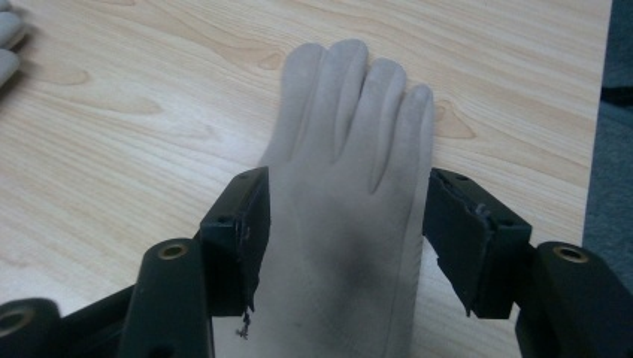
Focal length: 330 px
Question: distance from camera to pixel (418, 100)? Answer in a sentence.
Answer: Pixel (418, 100) lies at roughly 18.4 centimeters from the camera.

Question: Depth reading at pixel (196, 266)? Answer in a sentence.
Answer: The image puts pixel (196, 266) at a depth of 6.2 centimeters.

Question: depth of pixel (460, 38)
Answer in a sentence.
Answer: Relative to the camera, pixel (460, 38) sits at a depth of 21.0 centimeters.

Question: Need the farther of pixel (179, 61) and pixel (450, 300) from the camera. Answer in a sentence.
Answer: Between pixel (450, 300) and pixel (179, 61), the one that lies farther from the camera is pixel (179, 61).

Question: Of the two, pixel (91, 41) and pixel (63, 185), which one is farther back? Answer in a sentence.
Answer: Between pixel (91, 41) and pixel (63, 185), the one lying at greater depth is pixel (91, 41).

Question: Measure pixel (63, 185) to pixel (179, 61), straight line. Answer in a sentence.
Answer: The distance from pixel (63, 185) to pixel (179, 61) is 9.2 centimeters.

